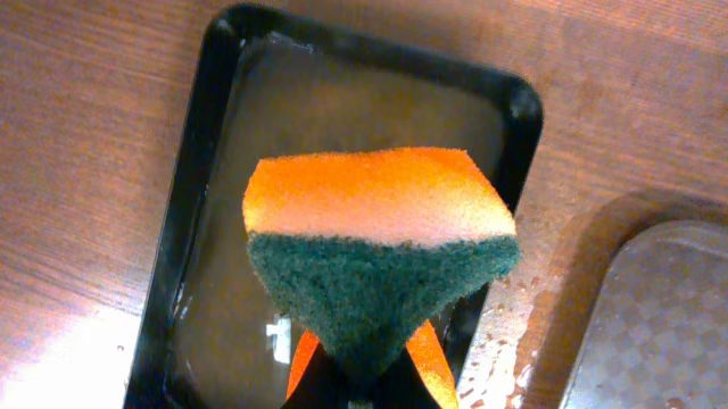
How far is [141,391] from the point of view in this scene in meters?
0.234

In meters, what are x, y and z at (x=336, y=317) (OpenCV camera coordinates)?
(-0.005, 0.020, 0.067)

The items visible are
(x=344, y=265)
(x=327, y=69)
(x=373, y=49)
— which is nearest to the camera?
(x=344, y=265)

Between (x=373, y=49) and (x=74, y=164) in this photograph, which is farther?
(x=74, y=164)

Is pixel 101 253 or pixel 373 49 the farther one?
pixel 101 253

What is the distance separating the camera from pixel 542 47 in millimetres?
233

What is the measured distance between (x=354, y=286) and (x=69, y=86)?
28.2 centimetres

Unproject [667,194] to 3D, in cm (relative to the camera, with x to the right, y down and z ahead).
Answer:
(19.7, -0.7, 23.8)

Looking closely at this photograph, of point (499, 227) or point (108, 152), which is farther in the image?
point (108, 152)

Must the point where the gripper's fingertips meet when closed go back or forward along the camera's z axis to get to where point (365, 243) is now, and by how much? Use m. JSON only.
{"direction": "back", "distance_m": 0.031}

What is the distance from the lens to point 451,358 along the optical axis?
9.42 inches

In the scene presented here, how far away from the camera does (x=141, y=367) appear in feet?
0.748

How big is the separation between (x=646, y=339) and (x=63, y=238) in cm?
40.5

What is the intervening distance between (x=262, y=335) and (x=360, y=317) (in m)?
0.210

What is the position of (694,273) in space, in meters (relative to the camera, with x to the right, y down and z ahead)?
(0.216, 0.044, 0.240)

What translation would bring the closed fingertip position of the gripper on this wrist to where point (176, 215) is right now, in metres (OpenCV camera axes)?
(-0.111, -0.028, 0.124)

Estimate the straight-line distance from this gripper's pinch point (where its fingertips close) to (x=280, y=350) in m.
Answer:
0.180

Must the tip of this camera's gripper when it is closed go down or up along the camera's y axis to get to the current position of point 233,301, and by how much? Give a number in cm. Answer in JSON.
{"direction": "down", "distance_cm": 3.2}

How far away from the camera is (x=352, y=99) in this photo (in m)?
0.237

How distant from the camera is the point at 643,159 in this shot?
0.237 meters

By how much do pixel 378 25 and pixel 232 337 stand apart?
23.0cm

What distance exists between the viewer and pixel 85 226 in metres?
0.253

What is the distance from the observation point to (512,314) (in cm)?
24.8

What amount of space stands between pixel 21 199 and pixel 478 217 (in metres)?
0.318

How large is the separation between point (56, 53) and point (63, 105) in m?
0.033

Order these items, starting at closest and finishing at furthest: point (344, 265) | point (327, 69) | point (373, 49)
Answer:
point (344, 265), point (373, 49), point (327, 69)

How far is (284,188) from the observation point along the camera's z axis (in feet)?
0.229
